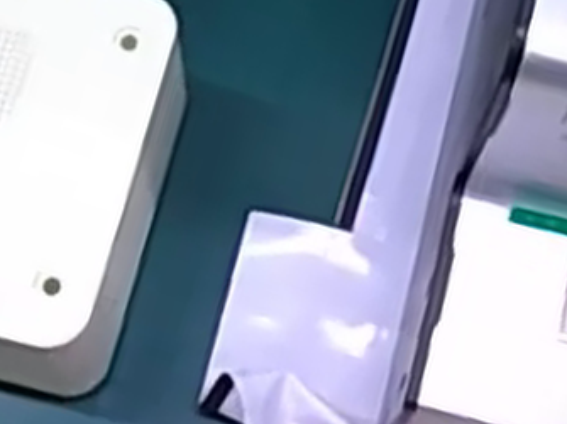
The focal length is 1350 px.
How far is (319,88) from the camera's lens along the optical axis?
16.41 inches

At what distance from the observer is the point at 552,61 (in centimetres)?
26.7

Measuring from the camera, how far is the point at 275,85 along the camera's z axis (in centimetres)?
41.5

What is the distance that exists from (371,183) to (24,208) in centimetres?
11.3

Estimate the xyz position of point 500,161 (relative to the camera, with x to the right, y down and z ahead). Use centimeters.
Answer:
(5.1, -1.2, 31.6)

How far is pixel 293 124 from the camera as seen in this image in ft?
1.350

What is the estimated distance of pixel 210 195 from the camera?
402 millimetres

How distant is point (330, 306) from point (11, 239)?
103 mm

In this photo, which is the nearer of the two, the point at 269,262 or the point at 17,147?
the point at 17,147

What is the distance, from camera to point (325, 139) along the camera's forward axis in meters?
0.411

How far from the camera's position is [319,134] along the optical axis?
0.412m

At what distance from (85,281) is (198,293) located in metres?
0.056

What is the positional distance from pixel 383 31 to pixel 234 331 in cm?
10.8

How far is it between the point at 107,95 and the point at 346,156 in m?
0.086

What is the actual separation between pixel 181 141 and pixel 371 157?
0.058 metres

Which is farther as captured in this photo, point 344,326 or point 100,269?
point 344,326

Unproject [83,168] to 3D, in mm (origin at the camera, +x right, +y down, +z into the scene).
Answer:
(-52, -11, 348)

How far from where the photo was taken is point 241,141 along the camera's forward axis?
40.8 cm

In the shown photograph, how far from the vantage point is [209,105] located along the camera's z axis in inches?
16.16

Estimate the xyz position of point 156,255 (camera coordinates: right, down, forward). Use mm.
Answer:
(-37, 13, 392)

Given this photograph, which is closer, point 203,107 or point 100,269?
point 100,269
